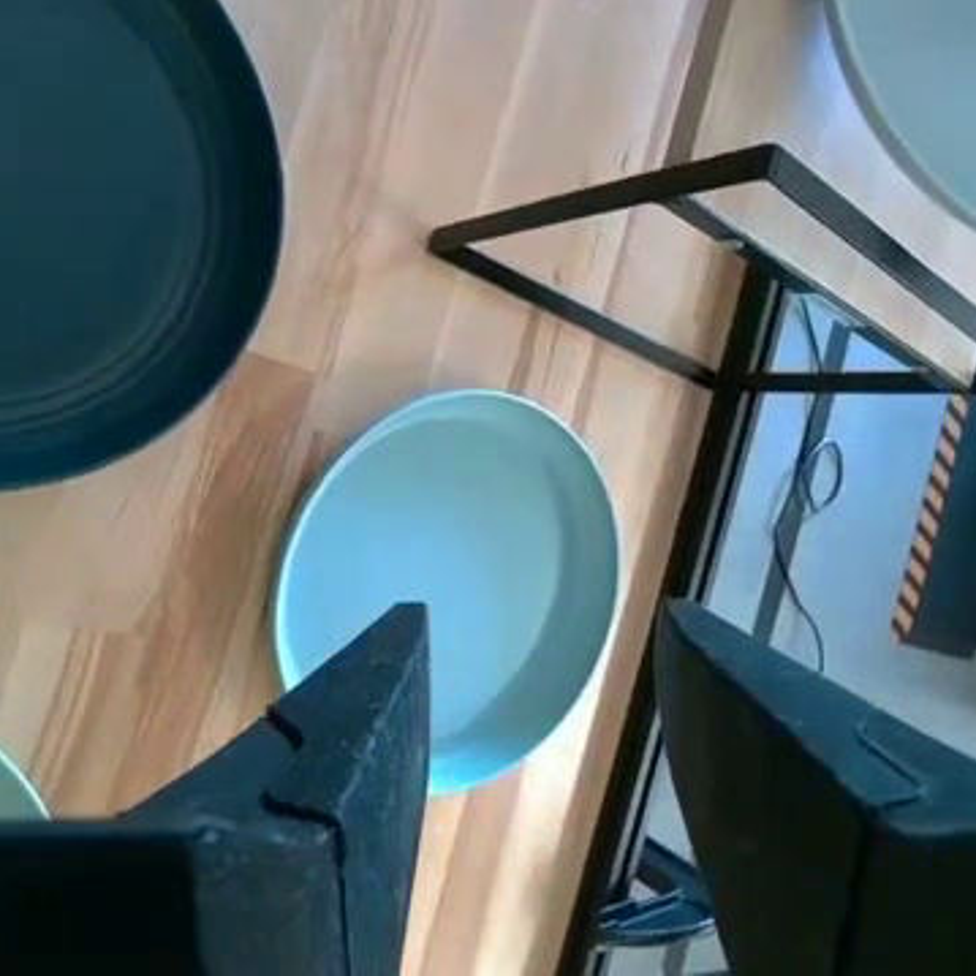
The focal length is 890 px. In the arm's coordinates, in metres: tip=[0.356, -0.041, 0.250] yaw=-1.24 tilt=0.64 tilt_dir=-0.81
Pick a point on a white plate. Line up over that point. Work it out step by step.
White plate: at (458, 517)
Spot straight below the gripper: (105, 474)
Offset right in the image ≈ 0.157 m
Offset up in the image ≈ -0.030 m
Image right, in the arm's axes = (cos(yaw), sin(yaw)) = (cos(-1.24), sin(-1.24)) = (0.325, -0.946)
Image up, in the arm's axes = (-sin(yaw), cos(yaw)) = (0.946, 0.325)
Move = offset right × image right + offset up × image up = 0.157 × (0.325, -0.946) + (-0.030) × (0.946, 0.325) = (0.023, -0.158) m
Target = tip + move = (0.356, -0.041) + (0.023, -0.158) = (0.379, -0.199) m
Distance to move = √(0.023² + (-0.158)²) = 0.160 m
Already lined up (within 0.02 m)? 0.160 ≥ 0.02, so no
